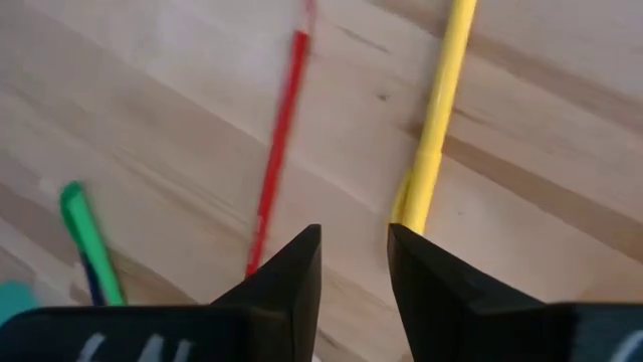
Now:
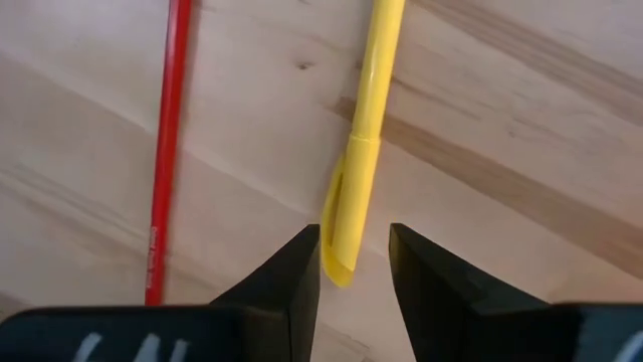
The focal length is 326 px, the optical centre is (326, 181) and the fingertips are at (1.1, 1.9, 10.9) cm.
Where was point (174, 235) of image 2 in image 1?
[273, 224]
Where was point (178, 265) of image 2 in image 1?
[272, 248]
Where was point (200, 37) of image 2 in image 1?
[307, 76]
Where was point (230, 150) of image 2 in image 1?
[323, 160]
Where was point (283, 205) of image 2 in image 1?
[362, 204]
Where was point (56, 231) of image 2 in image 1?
[182, 215]
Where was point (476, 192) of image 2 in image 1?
[519, 198]
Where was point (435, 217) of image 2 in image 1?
[485, 219]
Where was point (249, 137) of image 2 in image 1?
[338, 150]
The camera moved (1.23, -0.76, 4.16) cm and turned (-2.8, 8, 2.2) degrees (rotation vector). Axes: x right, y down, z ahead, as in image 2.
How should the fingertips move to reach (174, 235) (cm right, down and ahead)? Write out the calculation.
In image 1: (273, 224)
Lens distortion: small
With the camera's turn undone = (273, 224) rotated by (2.8, -8, -2.2) degrees = (227, 212)
Shift in x = 227 - 174 = 53 px
Pixels from centre = 227 - 326 = -99 px
Depth = (focal length × move right - pixels from centre × move ahead) / shift = (326 × 1.23 - (-99) × 4.16) / 53 = (400.98 - (-411.84)) / 53 = 812.82 / 53 = 15.3 cm
Right of the camera = (x - centre x) × depth / focal length = (174 - 326) × 15.3 / 326 = -7.1 cm
Down from the camera = (y - centre y) × depth / focal length = (235 - 181) × 15.3 / 326 = 2.5 cm
Offset = (right, down, depth) - fingertips = (-7.1, 2.5, 15.3) - (1.1, 1.9, 10.9) = (-8.2, 0.6, 4.4) cm
Would closing now pinch that exact spot? no
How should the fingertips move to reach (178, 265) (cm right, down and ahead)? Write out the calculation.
In image 1: (272, 248)
Lens distortion: small
With the camera's turn undone = (272, 248) rotated by (2.8, -8, -2.2) degrees = (227, 236)
Shift in x = 227 - 178 = 49 px
Pixels from centre = 227 - 326 = -99 px
Depth = (focal length × move right - pixels from centre × move ahead) / shift = (326 × 1.23 - (-99) × 4.16) / 49 = (400.98 - (-411.84)) / 49 = 812.82 / 49 = 16.6 cm
Right of the camera = (x - centre x) × depth / focal length = (178 - 326) × 16.6 / 326 = -7.5 cm
Down from the camera = (y - centre y) × depth / focal length = (265 - 181) × 16.6 / 326 = 4.3 cm
Offset = (right, down, depth) - fingertips = (-7.5, 4.3, 16.6) - (1.1, 1.9, 10.9) = (-8.6, 2.4, 5.7) cm
Would closing now pinch that exact spot? no
